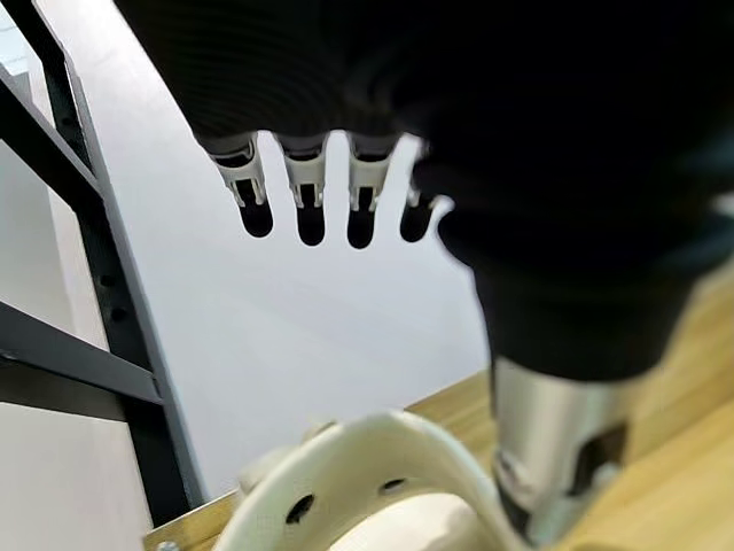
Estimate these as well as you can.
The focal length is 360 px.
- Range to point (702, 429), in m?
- about 0.201 m
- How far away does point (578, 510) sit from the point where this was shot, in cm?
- about 9.1 cm
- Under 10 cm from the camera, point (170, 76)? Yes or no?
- yes
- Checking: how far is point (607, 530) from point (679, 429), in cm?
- about 7.2 cm
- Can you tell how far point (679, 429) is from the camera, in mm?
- about 201 mm
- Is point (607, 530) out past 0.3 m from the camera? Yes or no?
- no
